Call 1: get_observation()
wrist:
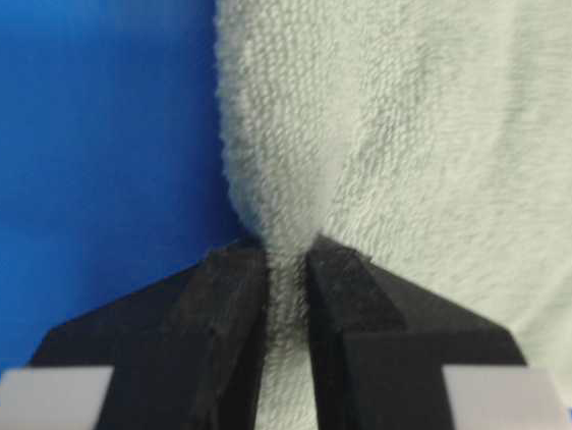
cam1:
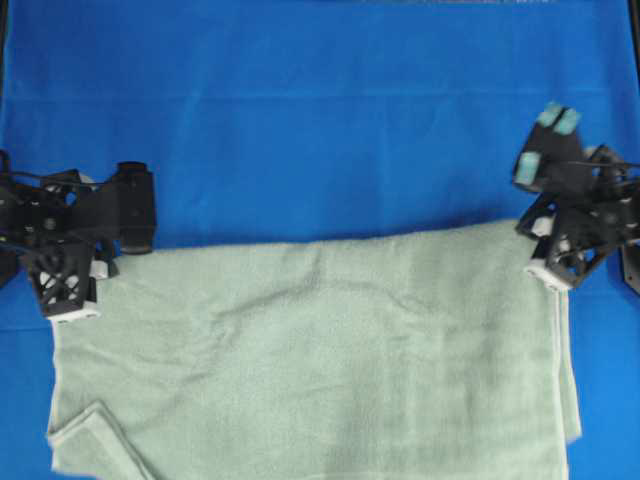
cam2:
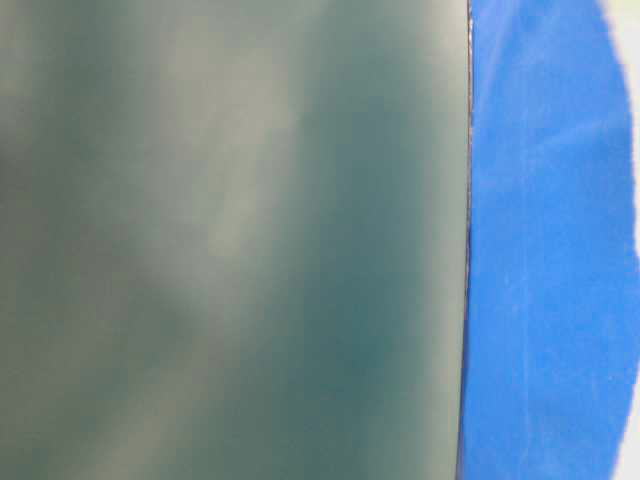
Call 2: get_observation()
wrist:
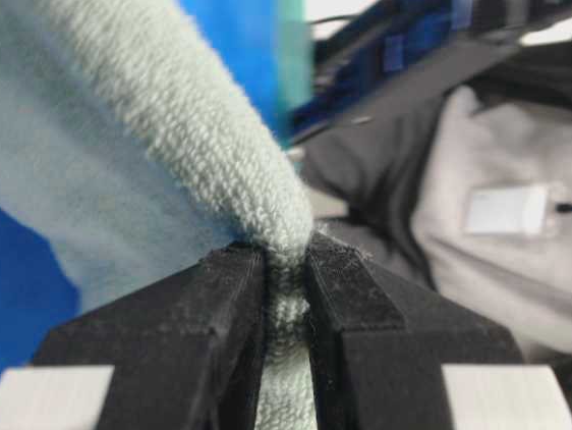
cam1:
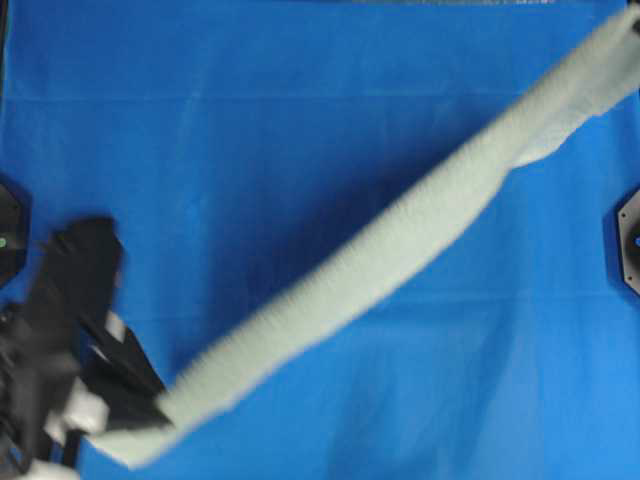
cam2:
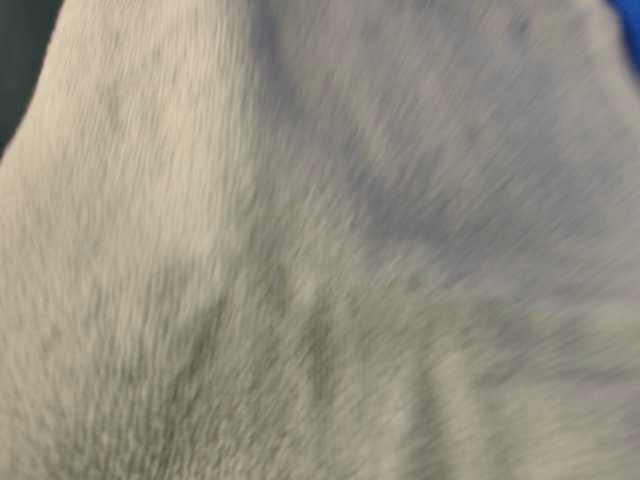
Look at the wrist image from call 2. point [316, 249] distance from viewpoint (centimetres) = 14
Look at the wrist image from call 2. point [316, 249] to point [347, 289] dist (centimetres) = 3
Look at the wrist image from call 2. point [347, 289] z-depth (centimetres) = 11
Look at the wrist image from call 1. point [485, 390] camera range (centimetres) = 9
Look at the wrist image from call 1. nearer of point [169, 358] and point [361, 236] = point [169, 358]
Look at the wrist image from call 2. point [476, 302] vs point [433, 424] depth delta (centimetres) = 68
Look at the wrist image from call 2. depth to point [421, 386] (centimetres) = 8
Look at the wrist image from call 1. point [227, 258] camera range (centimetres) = 13
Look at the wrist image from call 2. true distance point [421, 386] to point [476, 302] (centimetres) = 71
